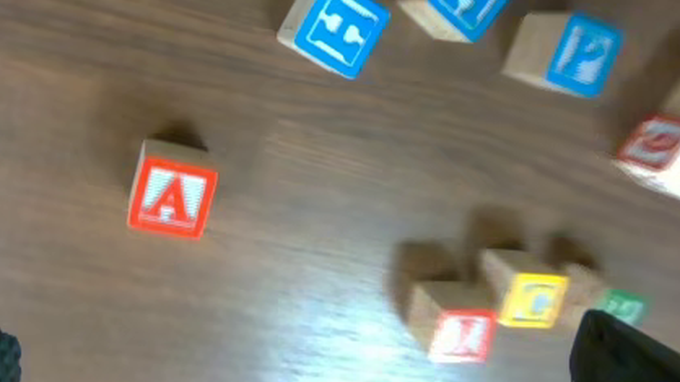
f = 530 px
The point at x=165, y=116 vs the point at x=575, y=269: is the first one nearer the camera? yes
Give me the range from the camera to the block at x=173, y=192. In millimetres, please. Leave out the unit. 203
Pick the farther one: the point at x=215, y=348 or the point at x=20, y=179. point at x=215, y=348
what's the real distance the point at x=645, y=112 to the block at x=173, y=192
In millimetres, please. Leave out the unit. 257
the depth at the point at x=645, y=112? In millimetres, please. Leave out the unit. 306
